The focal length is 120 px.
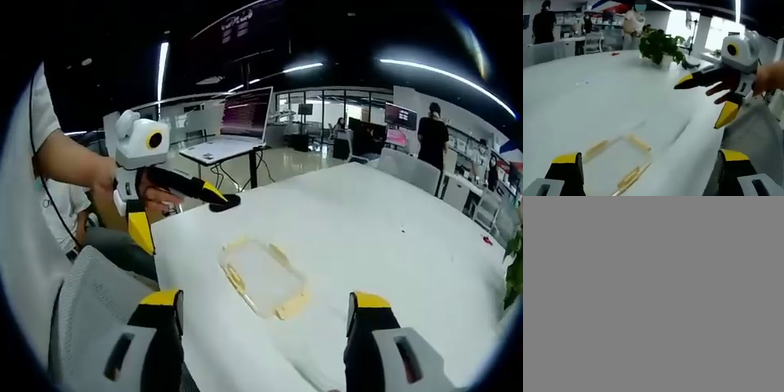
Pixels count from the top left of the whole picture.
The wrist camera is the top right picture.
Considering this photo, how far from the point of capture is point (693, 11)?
473.6 cm

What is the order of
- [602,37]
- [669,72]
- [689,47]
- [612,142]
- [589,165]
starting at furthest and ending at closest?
[602,37] → [689,47] → [669,72] → [612,142] → [589,165]

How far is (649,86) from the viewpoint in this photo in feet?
1.982

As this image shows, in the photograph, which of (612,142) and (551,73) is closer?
(612,142)

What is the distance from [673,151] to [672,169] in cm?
5.4

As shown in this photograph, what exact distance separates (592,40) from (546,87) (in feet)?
8.627

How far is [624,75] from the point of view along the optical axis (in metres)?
0.679

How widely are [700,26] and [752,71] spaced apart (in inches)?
237.29

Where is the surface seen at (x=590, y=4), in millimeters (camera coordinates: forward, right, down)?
(3547, -2540, -3779)

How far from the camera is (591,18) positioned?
3.816 meters

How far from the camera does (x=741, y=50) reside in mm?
172

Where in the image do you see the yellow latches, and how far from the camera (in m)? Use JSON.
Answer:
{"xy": [630, 176], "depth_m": 0.194}

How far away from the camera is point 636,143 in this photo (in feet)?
0.979

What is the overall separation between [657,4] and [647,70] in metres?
6.252

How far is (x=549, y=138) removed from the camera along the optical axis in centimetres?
23.1

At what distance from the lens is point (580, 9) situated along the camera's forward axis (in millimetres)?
3329

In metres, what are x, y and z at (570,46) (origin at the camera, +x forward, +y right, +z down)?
(2.184, -1.858, -1.143)

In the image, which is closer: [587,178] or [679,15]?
[587,178]
